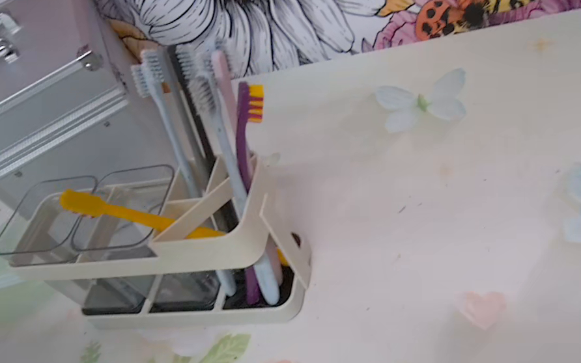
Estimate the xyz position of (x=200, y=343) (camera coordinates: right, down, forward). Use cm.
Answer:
(-7.9, 13.7, 39.1)

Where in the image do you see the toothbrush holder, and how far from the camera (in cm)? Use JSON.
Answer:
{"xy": [179, 317], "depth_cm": 40.9}

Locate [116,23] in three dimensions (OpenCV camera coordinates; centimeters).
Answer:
(-22.3, -18.7, 67.7)

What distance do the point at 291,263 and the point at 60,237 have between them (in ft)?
0.667

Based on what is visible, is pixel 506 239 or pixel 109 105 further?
pixel 109 105

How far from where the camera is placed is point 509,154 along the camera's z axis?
40.6cm

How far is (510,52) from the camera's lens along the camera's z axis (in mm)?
499

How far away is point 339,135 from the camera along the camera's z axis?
50.9 cm

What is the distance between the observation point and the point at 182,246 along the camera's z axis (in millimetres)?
323

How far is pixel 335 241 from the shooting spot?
16.22 inches

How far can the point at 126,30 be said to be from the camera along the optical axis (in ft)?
2.230

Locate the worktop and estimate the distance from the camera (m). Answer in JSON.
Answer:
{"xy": [489, 337], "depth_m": 0.299}

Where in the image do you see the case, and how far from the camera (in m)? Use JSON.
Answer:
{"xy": [43, 94], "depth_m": 0.452}

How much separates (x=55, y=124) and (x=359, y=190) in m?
0.291

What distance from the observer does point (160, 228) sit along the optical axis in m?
0.333

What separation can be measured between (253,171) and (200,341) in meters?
0.162

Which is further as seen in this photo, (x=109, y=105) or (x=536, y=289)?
(x=109, y=105)

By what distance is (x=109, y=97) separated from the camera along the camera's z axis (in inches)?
18.45

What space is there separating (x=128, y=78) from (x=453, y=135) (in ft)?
1.148

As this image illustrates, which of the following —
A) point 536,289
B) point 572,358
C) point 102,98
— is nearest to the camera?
point 572,358
